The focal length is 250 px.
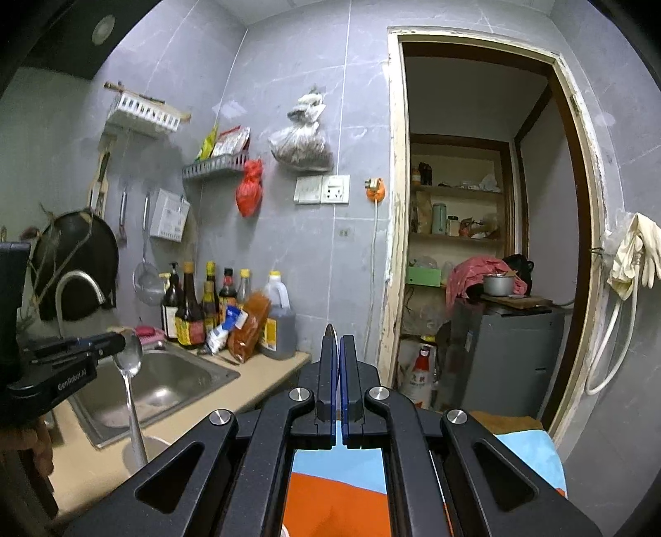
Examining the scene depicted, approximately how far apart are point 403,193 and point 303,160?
0.983 feet

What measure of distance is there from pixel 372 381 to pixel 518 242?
6.486ft

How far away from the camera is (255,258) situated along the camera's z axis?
2.688 feet

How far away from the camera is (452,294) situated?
1.62 metres

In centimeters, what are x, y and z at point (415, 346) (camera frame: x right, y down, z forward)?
(63.8, 52.1, 183.2)

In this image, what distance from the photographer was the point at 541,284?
45.01 inches

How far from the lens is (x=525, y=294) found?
1.30 metres

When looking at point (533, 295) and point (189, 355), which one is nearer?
point (189, 355)

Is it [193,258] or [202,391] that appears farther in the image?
[193,258]

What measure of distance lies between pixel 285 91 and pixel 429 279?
148.4 centimetres

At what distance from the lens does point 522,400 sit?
85.6 cm

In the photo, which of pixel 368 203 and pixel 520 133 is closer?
pixel 368 203

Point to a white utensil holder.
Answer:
(132, 457)

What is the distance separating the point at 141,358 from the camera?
0.634ft

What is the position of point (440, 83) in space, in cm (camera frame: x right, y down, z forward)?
(85.8, -154.3, 143.3)

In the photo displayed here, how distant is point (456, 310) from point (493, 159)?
135.3 cm

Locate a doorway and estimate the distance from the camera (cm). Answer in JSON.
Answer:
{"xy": [488, 248], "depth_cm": 173.1}

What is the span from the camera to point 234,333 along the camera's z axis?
689 mm

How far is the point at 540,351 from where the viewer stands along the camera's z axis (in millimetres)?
832
